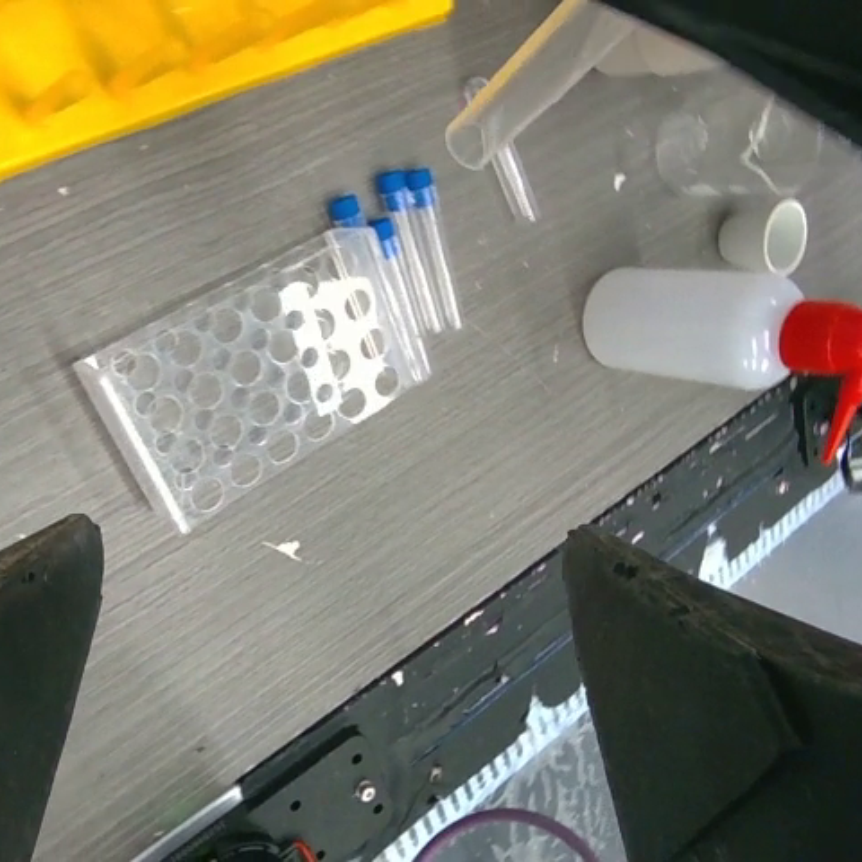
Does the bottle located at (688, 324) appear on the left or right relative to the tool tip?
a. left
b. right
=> b
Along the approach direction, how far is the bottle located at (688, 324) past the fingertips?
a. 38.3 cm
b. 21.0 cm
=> b
